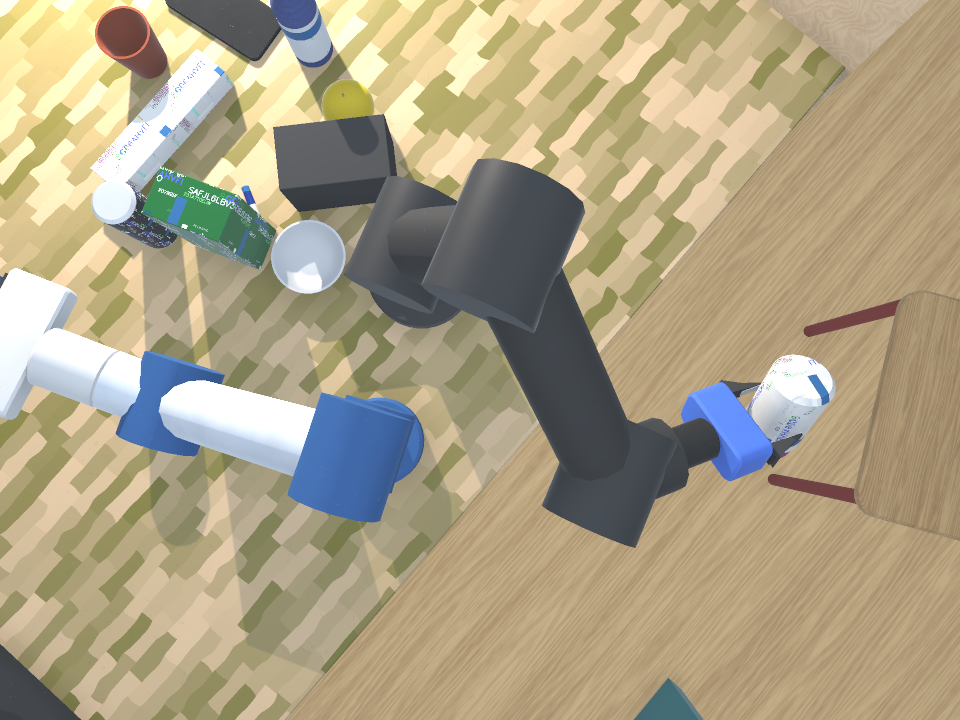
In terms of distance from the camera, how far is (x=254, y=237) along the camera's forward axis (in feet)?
3.10

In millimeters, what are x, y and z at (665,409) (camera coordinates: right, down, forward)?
(460, 123, 1856)

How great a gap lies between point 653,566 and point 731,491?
26.6cm

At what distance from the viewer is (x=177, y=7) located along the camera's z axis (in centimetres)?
102.8

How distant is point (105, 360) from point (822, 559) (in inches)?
66.17

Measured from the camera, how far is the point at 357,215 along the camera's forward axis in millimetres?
1012

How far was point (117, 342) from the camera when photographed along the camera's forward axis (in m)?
1.00

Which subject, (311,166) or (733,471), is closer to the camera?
(733,471)

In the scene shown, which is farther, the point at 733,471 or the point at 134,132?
the point at 134,132

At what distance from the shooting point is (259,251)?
97.8 centimetres

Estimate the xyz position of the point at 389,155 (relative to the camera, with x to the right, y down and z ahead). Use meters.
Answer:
(-0.112, -0.254, 0.929)

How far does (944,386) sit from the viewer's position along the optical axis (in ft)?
4.59

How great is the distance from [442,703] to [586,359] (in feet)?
4.61

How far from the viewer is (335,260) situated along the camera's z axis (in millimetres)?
1000

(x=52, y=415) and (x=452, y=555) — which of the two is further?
(x=452, y=555)

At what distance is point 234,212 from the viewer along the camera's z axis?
0.86 meters

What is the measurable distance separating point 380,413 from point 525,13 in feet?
2.21
